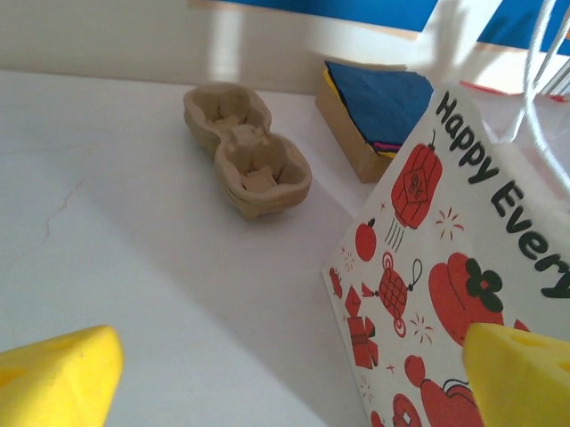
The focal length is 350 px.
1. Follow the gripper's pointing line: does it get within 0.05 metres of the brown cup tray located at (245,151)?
no
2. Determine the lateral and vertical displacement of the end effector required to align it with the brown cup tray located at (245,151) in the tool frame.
left: 54 millimetres and down: 47 millimetres
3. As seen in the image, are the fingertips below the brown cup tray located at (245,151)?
yes
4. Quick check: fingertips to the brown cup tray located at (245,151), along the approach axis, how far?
approx. 352 millimetres
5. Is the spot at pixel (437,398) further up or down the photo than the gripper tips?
down
